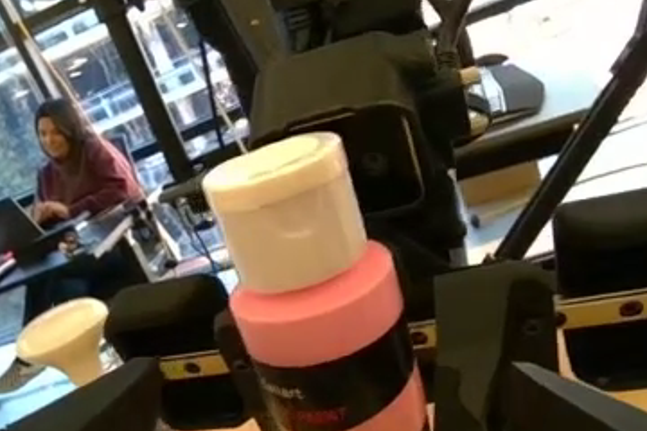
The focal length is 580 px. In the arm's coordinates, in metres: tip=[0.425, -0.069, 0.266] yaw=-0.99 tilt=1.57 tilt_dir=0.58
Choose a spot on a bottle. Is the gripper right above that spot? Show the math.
Bottle: pixel (324, 369)
Where the gripper would land: (328, 385)
Gap right in the image ≈ 0.000 m
Gap up in the image ≈ 0.004 m
Image right, in the arm's axes = (cos(yaw), sin(yaw)) = (cos(-0.99), sin(-0.99)) = (0.549, -0.836)
Image up, in the arm's axes = (-sin(yaw), cos(yaw)) = (0.836, 0.549)
Move = gap right × image right + gap up × image up = 0.000 × (0.549, -0.836) + 0.004 × (0.836, 0.549) = (0.003, 0.002) m
Goal = tip + move = (0.425, -0.069) + (0.003, 0.002) = (0.428, -0.067) m
Distance to move = √(0.003² + 0.002²) = 0.004 m
Lined up (within 0.02 m)? 0.004 < 0.02, so yes
